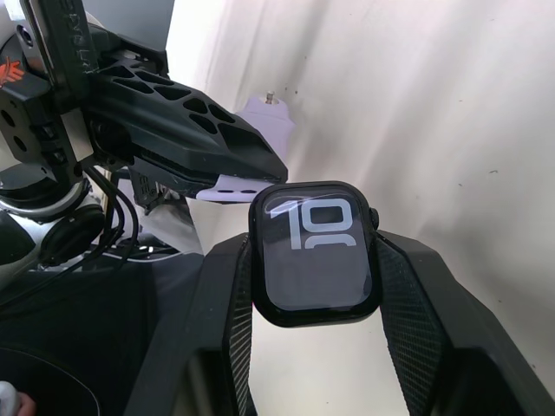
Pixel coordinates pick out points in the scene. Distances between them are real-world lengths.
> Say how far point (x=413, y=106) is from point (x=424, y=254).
~8.1 centimeters
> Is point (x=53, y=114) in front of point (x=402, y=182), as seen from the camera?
Yes.
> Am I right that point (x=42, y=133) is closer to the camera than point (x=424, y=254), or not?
No.
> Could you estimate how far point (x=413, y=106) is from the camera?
13.5 centimeters from the camera.
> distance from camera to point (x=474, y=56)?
Looks like 11.5 centimeters.
